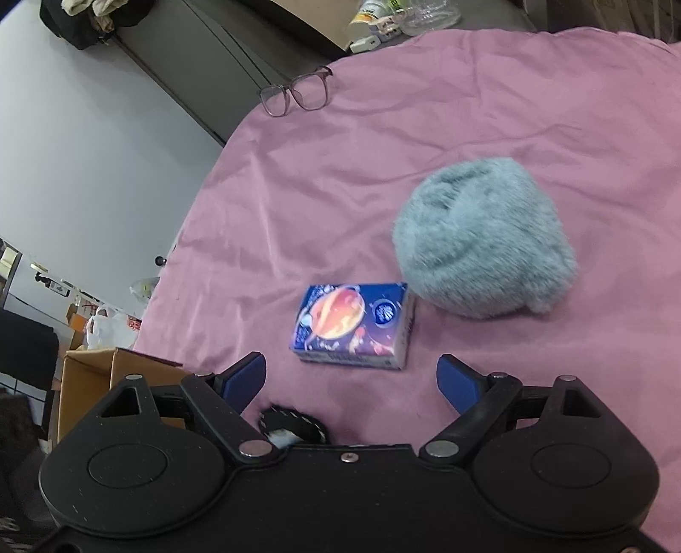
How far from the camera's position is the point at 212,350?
265 millimetres

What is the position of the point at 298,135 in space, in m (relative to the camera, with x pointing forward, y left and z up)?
(0.338, 0.058, 0.167)

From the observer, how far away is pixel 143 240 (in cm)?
114.0

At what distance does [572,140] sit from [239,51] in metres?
1.15

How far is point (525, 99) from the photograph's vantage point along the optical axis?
0.21m

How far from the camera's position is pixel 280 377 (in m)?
0.21

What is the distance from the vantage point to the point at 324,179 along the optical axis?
0.927 feet

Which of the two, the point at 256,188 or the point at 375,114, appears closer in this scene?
the point at 375,114

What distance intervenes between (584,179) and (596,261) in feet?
0.20

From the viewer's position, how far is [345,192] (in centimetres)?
26.2

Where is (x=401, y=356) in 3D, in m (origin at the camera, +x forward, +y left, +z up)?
(0.173, -0.029, -0.042)

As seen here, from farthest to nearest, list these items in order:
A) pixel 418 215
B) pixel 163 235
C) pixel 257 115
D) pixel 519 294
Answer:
pixel 163 235 > pixel 257 115 > pixel 418 215 > pixel 519 294

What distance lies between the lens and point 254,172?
13.56 inches

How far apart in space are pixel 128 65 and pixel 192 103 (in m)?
0.39

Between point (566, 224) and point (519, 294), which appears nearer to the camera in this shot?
point (519, 294)

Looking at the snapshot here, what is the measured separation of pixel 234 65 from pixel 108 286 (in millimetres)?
999

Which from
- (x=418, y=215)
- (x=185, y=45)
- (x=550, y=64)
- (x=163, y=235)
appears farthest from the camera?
(x=163, y=235)

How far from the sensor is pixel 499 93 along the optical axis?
0.22m

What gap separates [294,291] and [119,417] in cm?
18.9

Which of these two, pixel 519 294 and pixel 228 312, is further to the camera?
pixel 228 312

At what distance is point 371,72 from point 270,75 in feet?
2.85

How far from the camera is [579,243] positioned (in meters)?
0.14

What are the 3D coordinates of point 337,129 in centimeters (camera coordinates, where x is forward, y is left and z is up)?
(30.6, 1.2, 15.6)
